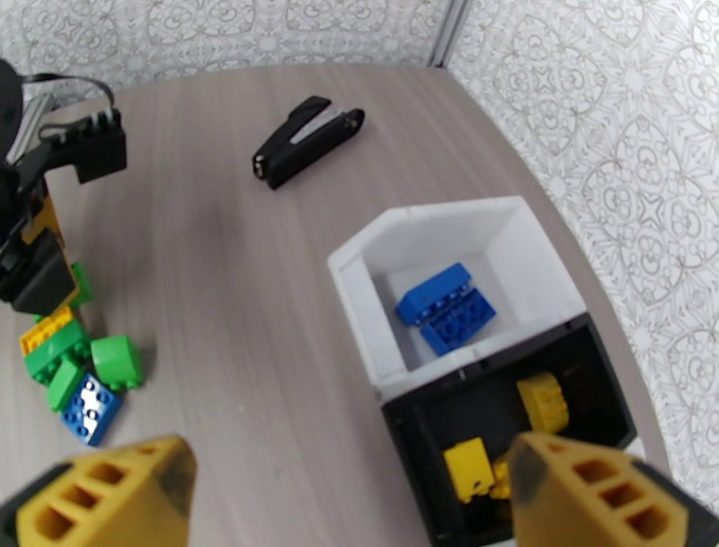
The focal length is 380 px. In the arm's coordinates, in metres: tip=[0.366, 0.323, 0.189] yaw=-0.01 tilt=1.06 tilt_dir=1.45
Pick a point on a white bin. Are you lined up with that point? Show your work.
White bin: at (539, 252)
Where the gripper would land if it went straight down: (310, 478)
Gap right in the image ≈ 0.182 m
Gap up in the image ≈ 0.173 m
Image right, in the arm's axes = (cos(yaw), sin(yaw)) = (cos(-0.01), sin(-0.01)) = (1.000, -0.010)
Image up, in the arm's axes = (-sin(yaw), cos(yaw)) = (0.010, 1.000)
Move = gap right × image right + gap up × image up = 0.182 × (1.000, -0.010) + 0.173 × (0.010, 1.000) = (0.184, 0.171) m
Target = tip + move = (0.366, 0.323) + (0.184, 0.171) = (0.550, 0.494) m
Distance to move = √(0.184² + 0.171²) = 0.251 m
Lined up (within 0.02 m)? 0.251 ≥ 0.02, so no
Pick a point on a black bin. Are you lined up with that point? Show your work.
Black bin: at (598, 360)
Where the gripper would land if it went straight down: (310, 478)
Gap right in the image ≈ 0.218 m
Gap up in the image ≈ 0.070 m
Image right, in the arm's axes = (cos(yaw), sin(yaw)) = (cos(-0.01), sin(-0.01)) = (1.000, -0.010)
Image up, in the arm's axes = (-sin(yaw), cos(yaw)) = (0.010, 1.000)
Move = gap right × image right + gap up × image up = 0.218 × (1.000, -0.010) + 0.070 × (0.010, 1.000) = (0.219, 0.068) m
Target = tip + move = (0.366, 0.323) + (0.219, 0.068) = (0.585, 0.391) m
Distance to move = √(0.219² + 0.068²) = 0.229 m
Lined up (within 0.02 m)? 0.229 ≥ 0.02, so no
